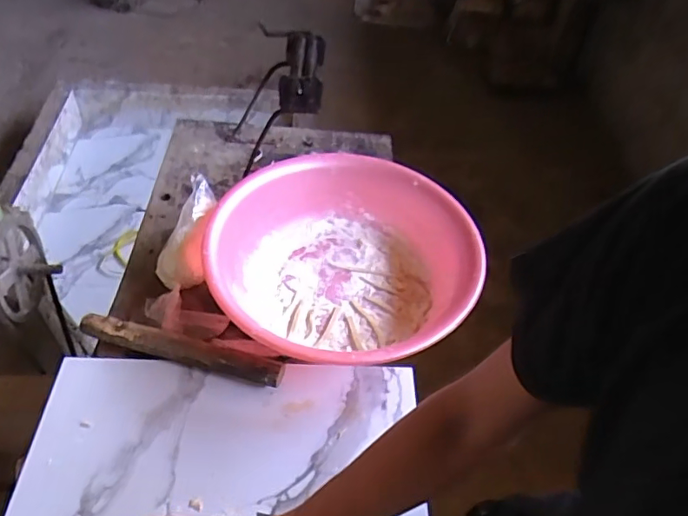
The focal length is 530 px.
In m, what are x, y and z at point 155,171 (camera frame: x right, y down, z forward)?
(-0.847, -0.387, 2.384)

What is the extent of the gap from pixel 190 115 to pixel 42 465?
6.719 ft

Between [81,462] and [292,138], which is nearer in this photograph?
[81,462]

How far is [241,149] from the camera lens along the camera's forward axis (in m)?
1.152

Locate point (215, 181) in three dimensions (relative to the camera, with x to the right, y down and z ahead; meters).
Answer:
(-0.258, -0.153, 1.070)

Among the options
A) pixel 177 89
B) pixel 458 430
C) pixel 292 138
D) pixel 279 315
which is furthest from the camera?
pixel 177 89

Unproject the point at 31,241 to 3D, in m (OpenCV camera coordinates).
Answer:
(-0.638, -0.035, 1.087)

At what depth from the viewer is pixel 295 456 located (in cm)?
68.9

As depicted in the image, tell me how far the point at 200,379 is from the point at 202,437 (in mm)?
86

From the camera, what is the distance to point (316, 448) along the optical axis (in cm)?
69.5

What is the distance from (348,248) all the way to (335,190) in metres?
0.107

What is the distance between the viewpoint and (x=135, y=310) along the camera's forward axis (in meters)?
0.837

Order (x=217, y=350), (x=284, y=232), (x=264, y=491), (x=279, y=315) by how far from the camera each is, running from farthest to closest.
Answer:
(x=284, y=232)
(x=279, y=315)
(x=217, y=350)
(x=264, y=491)

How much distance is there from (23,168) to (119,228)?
0.405 meters

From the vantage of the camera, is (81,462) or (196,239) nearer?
(81,462)

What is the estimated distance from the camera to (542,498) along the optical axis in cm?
57.7

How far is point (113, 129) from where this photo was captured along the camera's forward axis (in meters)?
2.512

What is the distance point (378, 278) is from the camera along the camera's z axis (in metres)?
0.913

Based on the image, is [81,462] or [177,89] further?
[177,89]

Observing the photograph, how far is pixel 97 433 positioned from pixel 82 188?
1.809 meters

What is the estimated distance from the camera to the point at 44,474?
0.647 meters

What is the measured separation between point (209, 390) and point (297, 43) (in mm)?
664

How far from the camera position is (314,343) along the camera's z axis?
81.5cm
